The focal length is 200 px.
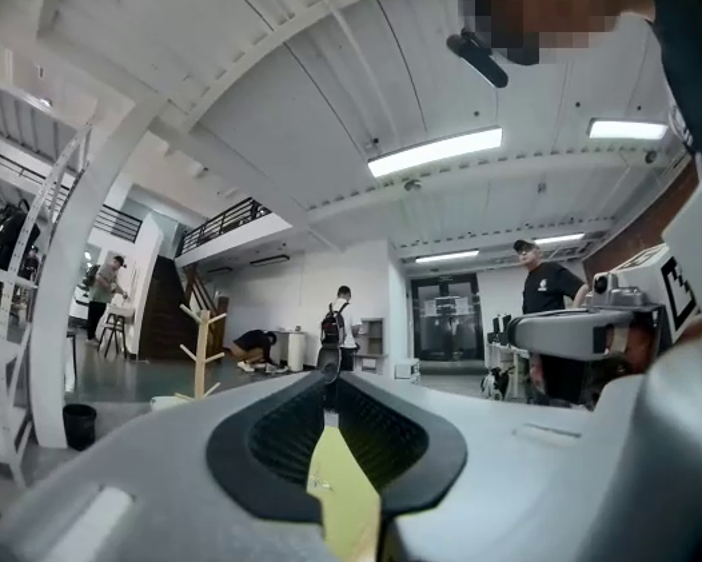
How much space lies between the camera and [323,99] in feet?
4.311

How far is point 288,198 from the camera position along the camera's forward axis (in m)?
2.540

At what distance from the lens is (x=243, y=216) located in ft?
13.721

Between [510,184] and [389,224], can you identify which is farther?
[389,224]

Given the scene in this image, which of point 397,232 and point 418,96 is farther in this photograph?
point 397,232

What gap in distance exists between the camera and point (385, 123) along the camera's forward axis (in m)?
1.556

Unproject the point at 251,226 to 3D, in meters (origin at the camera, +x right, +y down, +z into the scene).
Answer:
(-1.815, -1.008, 3.359)

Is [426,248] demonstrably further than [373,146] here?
Yes

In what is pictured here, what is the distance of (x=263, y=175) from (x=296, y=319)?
263.0 centimetres

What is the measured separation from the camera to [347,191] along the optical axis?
8.173 ft

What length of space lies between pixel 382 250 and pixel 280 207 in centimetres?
190.9

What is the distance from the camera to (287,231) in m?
3.061

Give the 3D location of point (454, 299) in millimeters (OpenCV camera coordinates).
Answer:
(2803, 511, 5182)

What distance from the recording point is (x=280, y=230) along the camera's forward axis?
301.5 centimetres

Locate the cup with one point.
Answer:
(320, 482)

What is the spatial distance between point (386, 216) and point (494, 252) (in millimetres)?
2987

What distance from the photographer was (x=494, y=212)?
9.232ft

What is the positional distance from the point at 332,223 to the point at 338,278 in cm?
102.8
